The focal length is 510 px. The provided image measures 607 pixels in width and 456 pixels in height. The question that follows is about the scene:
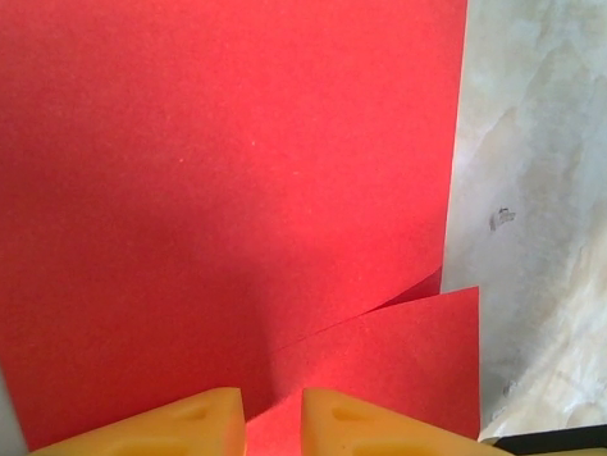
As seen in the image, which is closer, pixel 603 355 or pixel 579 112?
pixel 579 112

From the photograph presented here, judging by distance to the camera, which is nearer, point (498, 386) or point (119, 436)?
point (119, 436)

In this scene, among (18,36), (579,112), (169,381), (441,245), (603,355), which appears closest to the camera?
(18,36)

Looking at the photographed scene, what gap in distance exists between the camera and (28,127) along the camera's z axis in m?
0.06

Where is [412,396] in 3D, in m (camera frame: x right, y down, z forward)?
(0.027, 0.042, 0.128)

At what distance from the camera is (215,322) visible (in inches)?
3.28

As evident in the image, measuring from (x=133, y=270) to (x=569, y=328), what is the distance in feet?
0.65

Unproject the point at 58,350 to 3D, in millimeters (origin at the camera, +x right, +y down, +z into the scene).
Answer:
(-33, 17, 66)

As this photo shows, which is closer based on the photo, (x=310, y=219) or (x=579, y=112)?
(x=310, y=219)

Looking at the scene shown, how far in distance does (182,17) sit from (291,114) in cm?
2.5

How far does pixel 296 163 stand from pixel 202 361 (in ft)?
0.12

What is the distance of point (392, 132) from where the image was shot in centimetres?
10.5

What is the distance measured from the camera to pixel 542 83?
0.15 meters

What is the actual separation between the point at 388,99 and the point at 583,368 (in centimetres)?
20.1

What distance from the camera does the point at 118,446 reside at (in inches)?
2.65

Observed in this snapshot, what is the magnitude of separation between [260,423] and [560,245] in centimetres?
13.7

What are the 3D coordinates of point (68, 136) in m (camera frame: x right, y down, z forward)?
(-0.030, -0.012, 0.061)

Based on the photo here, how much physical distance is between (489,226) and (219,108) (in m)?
0.10

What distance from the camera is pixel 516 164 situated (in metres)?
0.15

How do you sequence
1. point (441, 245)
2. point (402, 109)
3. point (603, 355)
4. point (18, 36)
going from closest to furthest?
point (18, 36), point (402, 109), point (441, 245), point (603, 355)

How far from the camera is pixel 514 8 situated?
0.13 meters

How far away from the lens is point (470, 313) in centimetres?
14.2

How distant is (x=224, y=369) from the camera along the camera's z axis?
0.285 ft
